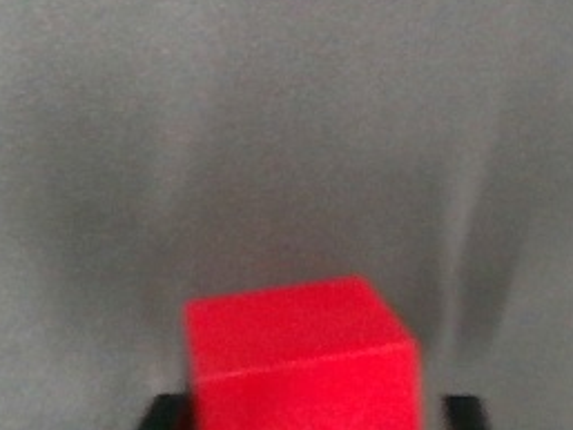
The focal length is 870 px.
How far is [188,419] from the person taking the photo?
0.527 ft

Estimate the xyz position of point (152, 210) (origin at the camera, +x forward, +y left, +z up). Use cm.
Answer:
(15.8, 2.4, 0.1)

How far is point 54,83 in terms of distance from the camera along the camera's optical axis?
151 mm

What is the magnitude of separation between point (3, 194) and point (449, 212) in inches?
3.23

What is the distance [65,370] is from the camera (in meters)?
0.163

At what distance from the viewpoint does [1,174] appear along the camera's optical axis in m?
0.153

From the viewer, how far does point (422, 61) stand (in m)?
0.160

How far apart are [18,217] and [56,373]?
0.098ft

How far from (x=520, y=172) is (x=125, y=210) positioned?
0.076 m

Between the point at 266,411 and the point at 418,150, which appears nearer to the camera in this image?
the point at 266,411

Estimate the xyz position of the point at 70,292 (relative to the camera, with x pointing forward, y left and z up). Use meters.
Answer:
(0.160, 0.038, -0.014)

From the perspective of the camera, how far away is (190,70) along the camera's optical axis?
15.4 cm

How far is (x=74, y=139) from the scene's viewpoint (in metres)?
0.153

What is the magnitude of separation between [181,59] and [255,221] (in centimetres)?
3.3

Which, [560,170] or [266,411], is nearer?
[266,411]

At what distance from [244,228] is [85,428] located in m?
0.047

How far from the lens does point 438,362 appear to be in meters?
0.175

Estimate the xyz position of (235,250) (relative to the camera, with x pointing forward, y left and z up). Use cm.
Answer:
(16.3, 0.9, -0.6)

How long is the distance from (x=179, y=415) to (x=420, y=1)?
86 millimetres

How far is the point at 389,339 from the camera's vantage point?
14.0 centimetres
